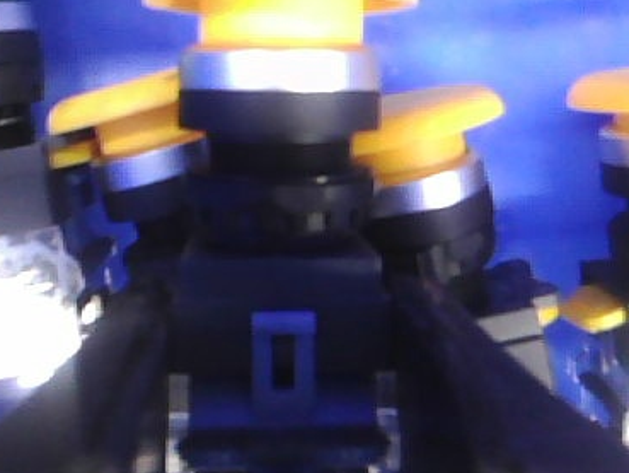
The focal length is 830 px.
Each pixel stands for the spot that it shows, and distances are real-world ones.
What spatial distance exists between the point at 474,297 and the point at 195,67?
6.7 centimetres

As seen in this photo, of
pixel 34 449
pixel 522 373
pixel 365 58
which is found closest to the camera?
pixel 34 449

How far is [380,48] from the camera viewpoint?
169 millimetres

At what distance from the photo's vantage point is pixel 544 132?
6.66 inches

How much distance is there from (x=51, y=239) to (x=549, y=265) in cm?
9.8

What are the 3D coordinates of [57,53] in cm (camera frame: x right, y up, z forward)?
(-5.3, 3.7, 16.7)

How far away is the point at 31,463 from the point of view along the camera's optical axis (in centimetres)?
7.2

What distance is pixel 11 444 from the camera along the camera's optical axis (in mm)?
76

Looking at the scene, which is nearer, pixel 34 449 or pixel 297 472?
pixel 34 449

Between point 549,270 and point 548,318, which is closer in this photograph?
point 548,318

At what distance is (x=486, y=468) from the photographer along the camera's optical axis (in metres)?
0.080

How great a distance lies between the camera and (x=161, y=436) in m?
0.110

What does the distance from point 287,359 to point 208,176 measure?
0.089 feet

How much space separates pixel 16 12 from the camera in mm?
142

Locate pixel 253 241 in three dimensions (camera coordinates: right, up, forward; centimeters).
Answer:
(-0.8, -0.1, 11.6)

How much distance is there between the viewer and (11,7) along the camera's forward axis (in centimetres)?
14.1

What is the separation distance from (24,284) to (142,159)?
0.102 ft

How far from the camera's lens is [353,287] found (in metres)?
0.113

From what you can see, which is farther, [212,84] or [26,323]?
[26,323]

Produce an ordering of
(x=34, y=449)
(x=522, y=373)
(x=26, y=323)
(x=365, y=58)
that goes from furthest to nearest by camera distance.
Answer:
(x=26, y=323), (x=365, y=58), (x=522, y=373), (x=34, y=449)

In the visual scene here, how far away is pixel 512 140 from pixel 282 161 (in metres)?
0.070

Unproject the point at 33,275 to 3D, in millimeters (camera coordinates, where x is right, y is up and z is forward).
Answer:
(-49, -7, 146)

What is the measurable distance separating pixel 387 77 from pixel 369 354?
0.239 ft
